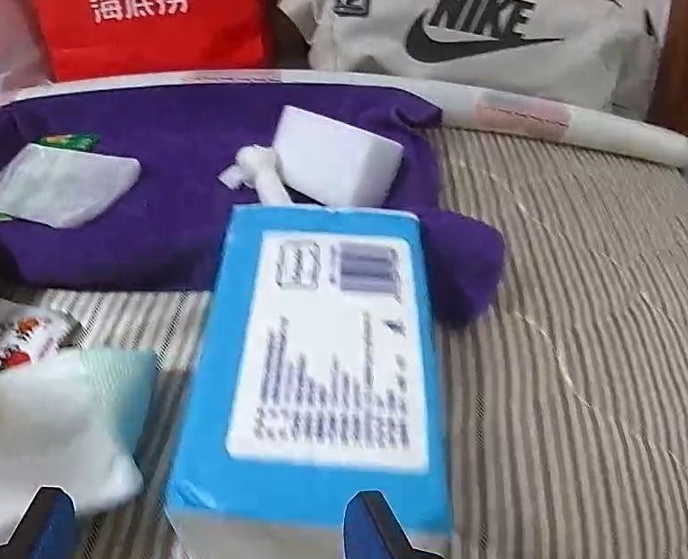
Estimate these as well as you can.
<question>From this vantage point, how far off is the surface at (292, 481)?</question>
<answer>It's 15.9 centimetres away.</answer>
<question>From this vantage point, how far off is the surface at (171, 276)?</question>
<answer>It's 29.2 centimetres away.</answer>
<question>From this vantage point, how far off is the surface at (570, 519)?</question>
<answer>It's 21.6 centimetres away.</answer>
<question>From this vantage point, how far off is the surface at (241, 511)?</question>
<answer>It's 15.1 centimetres away.</answer>
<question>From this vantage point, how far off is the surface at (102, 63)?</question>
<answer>It's 50.0 centimetres away.</answer>
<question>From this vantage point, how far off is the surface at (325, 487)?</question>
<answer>It's 15.8 centimetres away.</answer>
